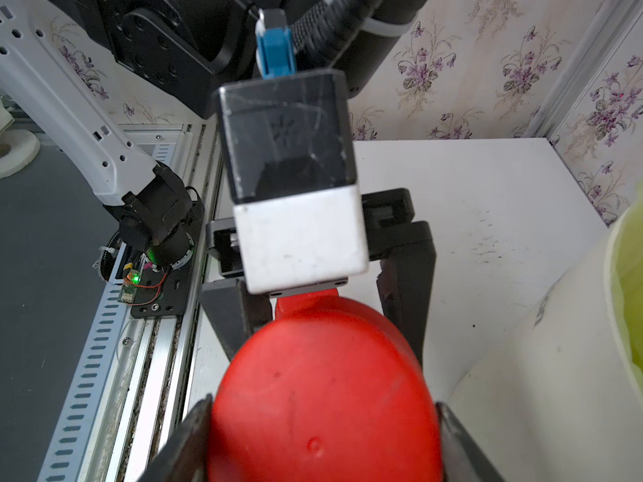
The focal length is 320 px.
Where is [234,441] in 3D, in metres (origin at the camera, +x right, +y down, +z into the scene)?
(-0.023, 0.049, 0.084)

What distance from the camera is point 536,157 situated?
680 mm

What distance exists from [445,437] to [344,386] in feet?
0.096

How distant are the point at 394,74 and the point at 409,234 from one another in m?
0.580

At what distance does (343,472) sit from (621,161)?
767 mm

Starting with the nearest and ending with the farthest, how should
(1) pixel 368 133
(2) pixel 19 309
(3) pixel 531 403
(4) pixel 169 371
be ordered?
(3) pixel 531 403 < (4) pixel 169 371 < (2) pixel 19 309 < (1) pixel 368 133

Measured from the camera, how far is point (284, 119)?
77 millimetres

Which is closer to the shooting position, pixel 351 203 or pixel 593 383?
pixel 351 203

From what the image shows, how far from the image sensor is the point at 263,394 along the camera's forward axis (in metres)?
0.084

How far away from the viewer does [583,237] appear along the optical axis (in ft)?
1.837

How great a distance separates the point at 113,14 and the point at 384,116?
1.987 ft

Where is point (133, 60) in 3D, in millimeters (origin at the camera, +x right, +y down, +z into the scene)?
(-110, -99, 188)

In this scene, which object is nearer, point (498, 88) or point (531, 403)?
point (531, 403)

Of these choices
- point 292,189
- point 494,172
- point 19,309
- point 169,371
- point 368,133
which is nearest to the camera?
point 292,189

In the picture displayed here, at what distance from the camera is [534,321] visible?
0.222m

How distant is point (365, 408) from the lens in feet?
0.265

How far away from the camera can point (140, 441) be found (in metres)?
0.372

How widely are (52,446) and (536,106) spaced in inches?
39.15

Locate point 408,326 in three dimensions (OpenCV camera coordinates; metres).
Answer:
(0.044, 0.040, 0.161)

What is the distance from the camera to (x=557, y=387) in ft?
0.573

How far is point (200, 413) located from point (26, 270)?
1.860ft

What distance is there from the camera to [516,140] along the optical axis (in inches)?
27.78
